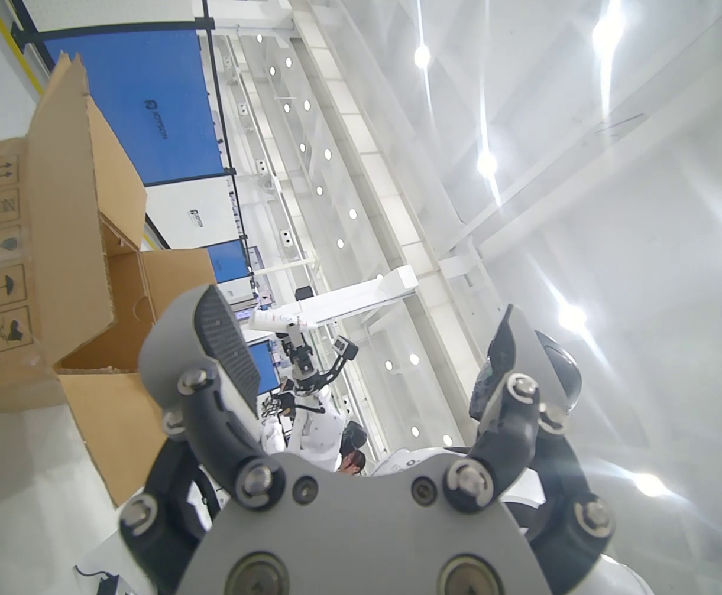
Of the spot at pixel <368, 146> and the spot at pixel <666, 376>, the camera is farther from the spot at pixel <368, 146>.
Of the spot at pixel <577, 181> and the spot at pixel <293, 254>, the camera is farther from the spot at pixel <293, 254>.
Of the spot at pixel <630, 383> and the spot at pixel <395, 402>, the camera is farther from the spot at pixel <395, 402>.
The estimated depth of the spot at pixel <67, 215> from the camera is 0.19 metres.
